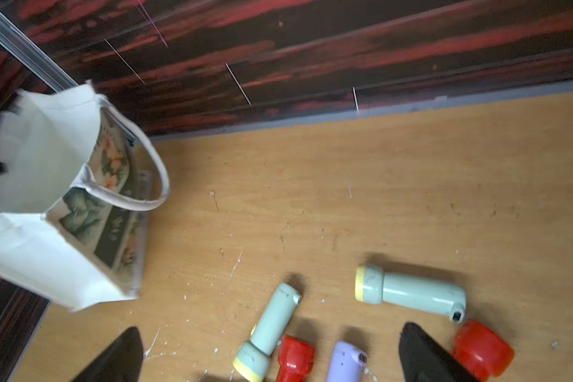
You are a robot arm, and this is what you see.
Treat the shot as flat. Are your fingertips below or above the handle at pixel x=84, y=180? In the shot, the fingertips are below the handle at pixel x=84, y=180.
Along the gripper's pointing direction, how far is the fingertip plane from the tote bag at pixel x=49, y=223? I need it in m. Roughly 0.216 m ahead of the tips.
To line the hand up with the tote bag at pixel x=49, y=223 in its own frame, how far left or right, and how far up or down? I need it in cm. To center the tote bag at pixel x=49, y=223 on the tool axis, the gripper moves 26.3 cm left and 10.4 cm down.
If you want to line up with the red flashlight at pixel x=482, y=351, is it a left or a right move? That's right.
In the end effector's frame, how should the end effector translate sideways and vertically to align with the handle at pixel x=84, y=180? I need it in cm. The sideways and vertical offset from the gripper's axis to the handle at pixel x=84, y=180 is 23.6 cm left and 7.2 cm down.
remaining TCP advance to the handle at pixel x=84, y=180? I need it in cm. Around 26.1 cm to go.
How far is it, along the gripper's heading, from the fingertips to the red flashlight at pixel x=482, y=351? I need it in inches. The red flashlight at pixel x=482, y=351: 4.6 in.
